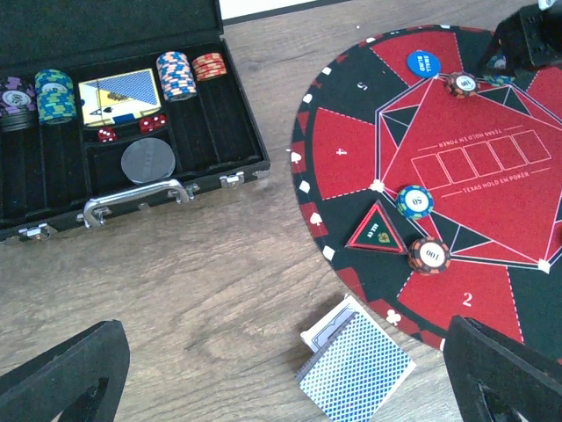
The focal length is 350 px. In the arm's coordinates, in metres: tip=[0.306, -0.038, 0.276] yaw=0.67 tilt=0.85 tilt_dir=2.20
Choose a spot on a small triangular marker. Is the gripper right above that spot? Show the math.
Small triangular marker: at (376, 230)
Where the gripper would land: (276, 359)
Error right in the image ≈ 0.112 m
Error up in the image ≈ 0.133 m
Image right, in the arm's axes = (cos(yaw), sin(yaw)) = (cos(0.67), sin(0.67)) = (0.784, 0.621)
Image up, in the arm's axes = (-sin(yaw), cos(yaw)) = (-0.621, 0.784)
Move = error right × image right + error up × image up = 0.112 × (0.784, 0.621) + 0.133 × (-0.621, 0.784) = (0.005, 0.174) m
New position = tip + move = (0.306, -0.038) + (0.005, 0.174) = (0.311, 0.136) m
Distance to move = √(0.005² + 0.174²) = 0.174 m
Lined up (within 0.02 m)? 0.174 ≥ 0.02, so no
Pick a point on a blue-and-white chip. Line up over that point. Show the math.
Blue-and-white chip: at (414, 201)
Where the gripper would land: (276, 359)
Error right in the image ≈ 0.160 m
Error up in the image ≈ 0.167 m
Image right, in the arm's axes = (cos(yaw), sin(yaw)) = (cos(0.67), sin(0.67)) = (0.784, 0.621)
Image up, in the arm's axes = (-sin(yaw), cos(yaw)) = (-0.621, 0.784)
Move = error right × image right + error up × image up = 0.160 × (0.784, 0.621) + 0.167 × (-0.621, 0.784) = (0.022, 0.230) m
New position = tip + move = (0.306, -0.038) + (0.022, 0.230) = (0.328, 0.192) m
Distance to move = √(0.022² + 0.230²) = 0.231 m
Lined up before the move (within 0.02 m)? 0.231 ≥ 0.02, so no
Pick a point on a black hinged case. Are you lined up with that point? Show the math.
Black hinged case: at (132, 176)
Where the gripper would land: (276, 359)
Error right in the image ≈ -0.165 m
Error up in the image ≈ 0.192 m
Image right, in the arm's axes = (cos(yaw), sin(yaw)) = (cos(0.67), sin(0.67)) = (0.784, 0.621)
Image up, in the arm's axes = (-sin(yaw), cos(yaw)) = (-0.621, 0.784)
Move = error right × image right + error up × image up = -0.165 × (0.784, 0.621) + 0.192 × (-0.621, 0.784) = (-0.249, 0.048) m
New position = tip + move = (0.306, -0.038) + (-0.249, 0.048) = (0.057, 0.010) m
Distance to move = √((-0.249)² + 0.048²) = 0.254 m
Lined up (within 0.02 m)? 0.254 ≥ 0.02, so no
